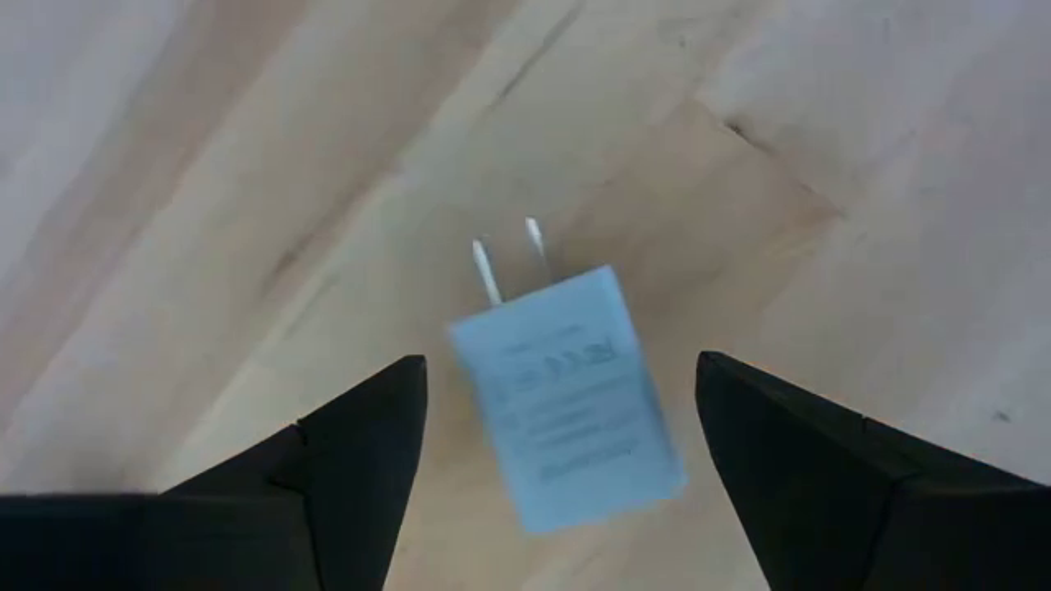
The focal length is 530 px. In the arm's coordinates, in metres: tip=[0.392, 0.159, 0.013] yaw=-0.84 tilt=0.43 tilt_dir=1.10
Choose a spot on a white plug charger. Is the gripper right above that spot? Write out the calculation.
White plug charger: at (567, 403)
Going straight down, the gripper lands at: (574, 379)
Offset right in the picture ≈ -0.001 m
Offset up in the picture ≈ -0.004 m
Picture right, in the arm's axes = (cos(yaw), sin(yaw)) = (cos(-0.84), sin(-0.84)) = (0.667, -0.745)
Picture up, in the arm's axes = (-sin(yaw), cos(yaw)) = (0.745, 0.667)
Move = offset right × picture right + offset up × picture up = -0.001 × (0.667, -0.745) + (-0.004) × (0.745, 0.667) = (-0.004, -0.002) m
Target = tip + move = (0.392, 0.159) + (-0.004, -0.002) = (0.388, 0.157) m
Distance to move = √((-0.004)² + (-0.002)²) = 0.004 m
Lined up (within 0.02 m)? 0.004 < 0.02, so yes
